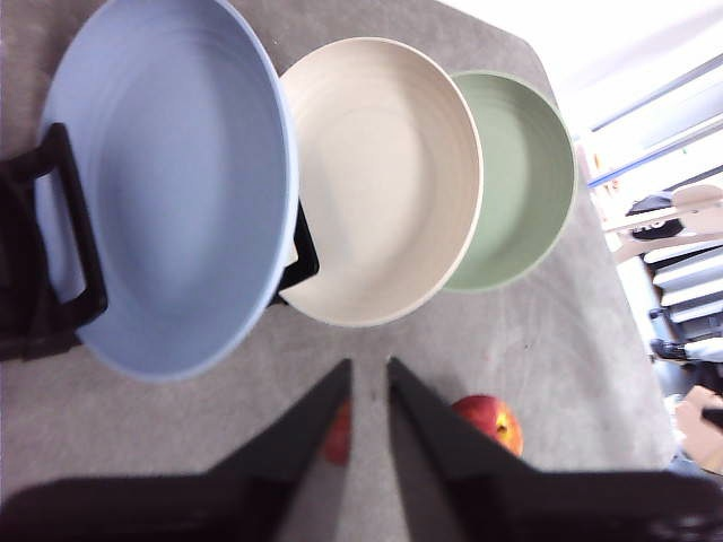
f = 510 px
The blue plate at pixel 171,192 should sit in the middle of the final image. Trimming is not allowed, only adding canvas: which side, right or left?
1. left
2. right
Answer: 1
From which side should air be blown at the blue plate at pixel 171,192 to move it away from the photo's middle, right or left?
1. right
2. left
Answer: 1
